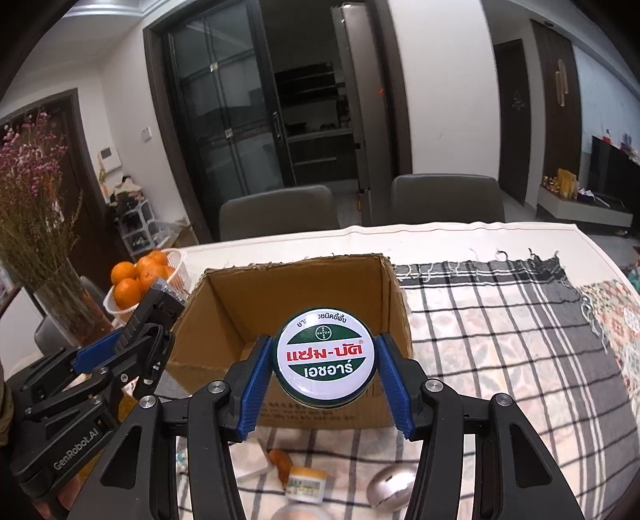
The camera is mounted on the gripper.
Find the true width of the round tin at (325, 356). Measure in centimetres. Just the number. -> 4.4
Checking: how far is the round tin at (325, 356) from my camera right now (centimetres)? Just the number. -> 10.2
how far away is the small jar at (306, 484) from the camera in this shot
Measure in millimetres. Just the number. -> 176
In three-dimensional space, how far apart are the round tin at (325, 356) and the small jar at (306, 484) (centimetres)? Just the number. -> 18.6
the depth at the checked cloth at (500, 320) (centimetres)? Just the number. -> 32.6
